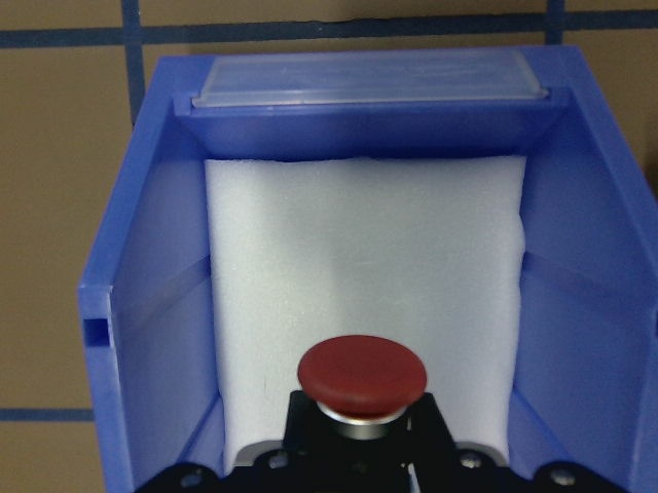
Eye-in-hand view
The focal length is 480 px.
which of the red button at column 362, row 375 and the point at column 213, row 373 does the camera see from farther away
the point at column 213, row 373
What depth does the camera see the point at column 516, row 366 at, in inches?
around 10.7 in
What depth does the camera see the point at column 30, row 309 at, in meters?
around 0.303 m
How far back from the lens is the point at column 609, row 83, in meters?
around 0.275 m
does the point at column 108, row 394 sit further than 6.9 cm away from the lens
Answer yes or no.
yes
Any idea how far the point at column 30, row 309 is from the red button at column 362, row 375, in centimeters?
around 26.1 cm
